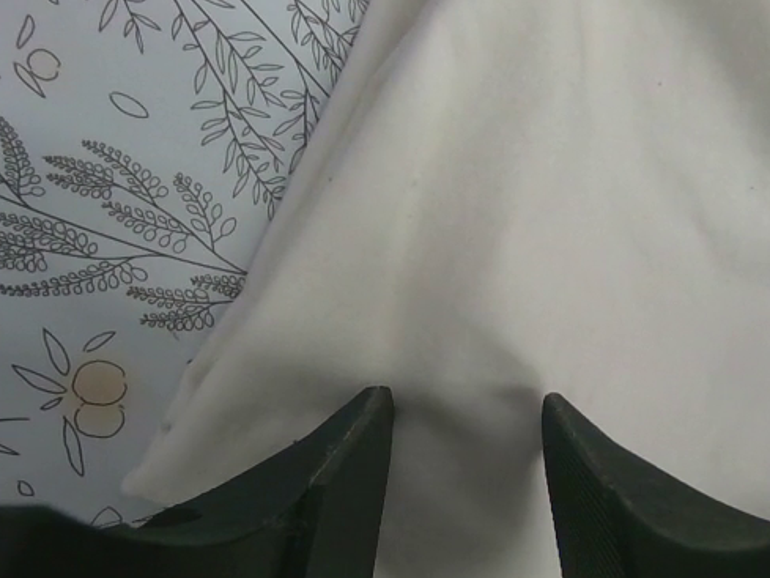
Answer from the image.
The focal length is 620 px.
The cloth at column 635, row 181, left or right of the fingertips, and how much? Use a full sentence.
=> In the left-right direction, the cloth at column 635, row 181 is displaced from the claw by 5.0 centimeters right.
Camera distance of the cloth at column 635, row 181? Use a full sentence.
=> Seen from the camera, the cloth at column 635, row 181 lies at a depth of 18.1 centimeters.
